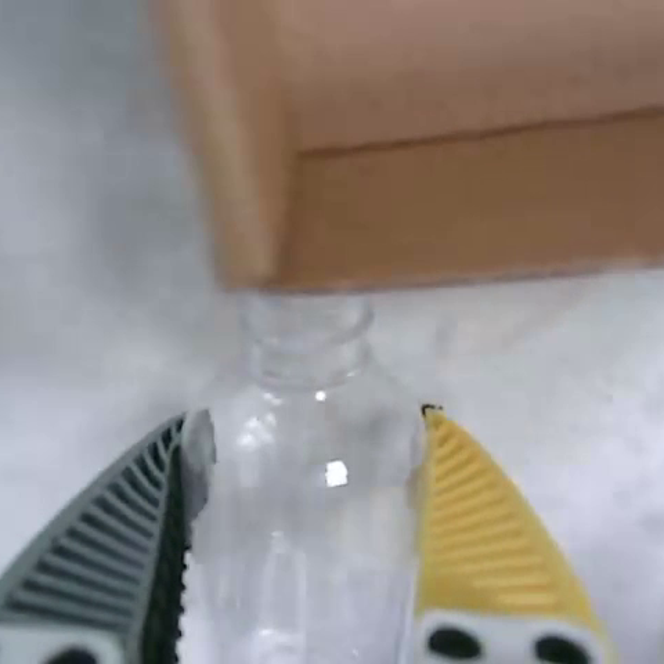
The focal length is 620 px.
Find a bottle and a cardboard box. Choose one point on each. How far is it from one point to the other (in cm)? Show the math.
Bottle: pixel (303, 563), depth ≈ 10.3 cm
Cardboard box: pixel (389, 141), depth ≈ 10.5 cm
Offset across the image ≈ 7.2 cm
Depth offset = 10.5 - 10.3 = 0.2 cm
Straight-line distance = √(offset across the image² + depth offset²) = √(7.2² + 0.2²) = 7.2 cm
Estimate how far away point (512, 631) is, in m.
0.07
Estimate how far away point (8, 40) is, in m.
0.10
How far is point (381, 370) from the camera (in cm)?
12.6
